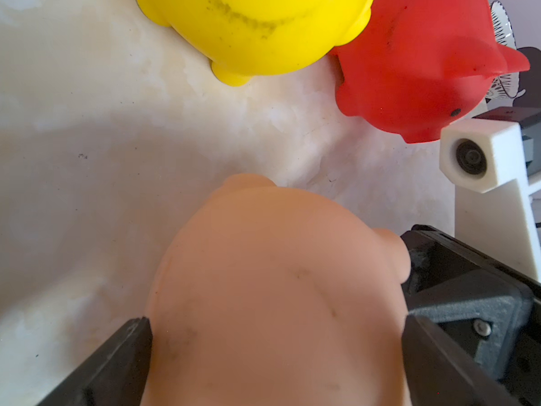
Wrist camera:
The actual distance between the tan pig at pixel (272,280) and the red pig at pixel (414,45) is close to 165 mm.
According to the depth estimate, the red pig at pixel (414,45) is 176 mm from the camera.
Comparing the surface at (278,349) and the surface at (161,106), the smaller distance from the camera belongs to the surface at (278,349).
